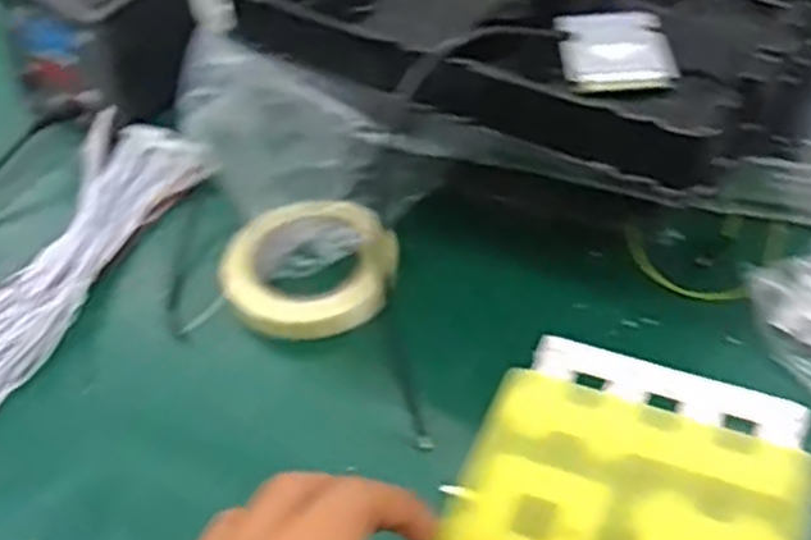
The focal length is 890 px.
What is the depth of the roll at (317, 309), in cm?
63.0
